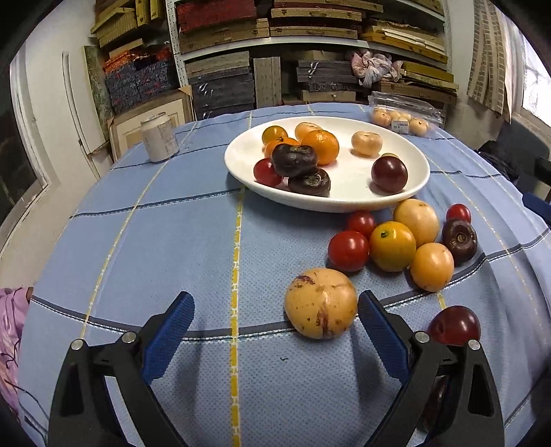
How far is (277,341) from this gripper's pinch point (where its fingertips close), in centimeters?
3.5

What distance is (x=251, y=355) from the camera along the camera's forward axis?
117 mm

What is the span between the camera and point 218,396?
0.320ft

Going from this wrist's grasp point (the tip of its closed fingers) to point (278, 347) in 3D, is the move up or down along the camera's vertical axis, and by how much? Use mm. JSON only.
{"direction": "down", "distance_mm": 36}

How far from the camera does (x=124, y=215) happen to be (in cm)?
23.6

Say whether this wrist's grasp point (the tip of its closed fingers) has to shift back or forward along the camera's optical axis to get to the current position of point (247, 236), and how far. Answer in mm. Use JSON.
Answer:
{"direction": "forward", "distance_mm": 58}

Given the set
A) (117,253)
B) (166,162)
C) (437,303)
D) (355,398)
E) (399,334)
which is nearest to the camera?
(399,334)

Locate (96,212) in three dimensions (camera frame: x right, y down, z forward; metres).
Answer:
(-0.287, -0.035, 0.247)

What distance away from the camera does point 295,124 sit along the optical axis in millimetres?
325

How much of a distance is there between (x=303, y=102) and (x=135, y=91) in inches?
45.27

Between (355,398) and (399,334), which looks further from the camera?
(355,398)

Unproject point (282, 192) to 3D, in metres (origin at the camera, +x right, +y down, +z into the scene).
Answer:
(0.005, -0.034, 0.167)

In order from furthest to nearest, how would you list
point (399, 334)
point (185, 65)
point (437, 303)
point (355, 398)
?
point (185, 65), point (437, 303), point (355, 398), point (399, 334)

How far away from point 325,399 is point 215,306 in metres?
0.098

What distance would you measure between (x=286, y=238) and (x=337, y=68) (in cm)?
134.0

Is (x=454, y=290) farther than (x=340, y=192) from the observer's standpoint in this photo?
No

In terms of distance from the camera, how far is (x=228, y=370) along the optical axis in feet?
0.362

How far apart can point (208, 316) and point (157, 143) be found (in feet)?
1.108

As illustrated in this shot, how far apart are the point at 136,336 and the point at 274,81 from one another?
4.572 feet

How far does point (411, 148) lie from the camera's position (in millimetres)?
235

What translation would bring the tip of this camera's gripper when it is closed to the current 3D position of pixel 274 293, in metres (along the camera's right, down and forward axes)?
(-0.001, 0.007, 0.017)

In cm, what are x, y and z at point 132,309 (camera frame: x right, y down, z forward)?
(-12.2, 6.4, 14.1)

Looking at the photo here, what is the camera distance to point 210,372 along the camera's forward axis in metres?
0.109

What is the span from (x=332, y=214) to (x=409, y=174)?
119mm

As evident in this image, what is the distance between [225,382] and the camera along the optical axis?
104 millimetres

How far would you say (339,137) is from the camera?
0.313 meters

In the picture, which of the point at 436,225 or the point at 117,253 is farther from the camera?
the point at 117,253
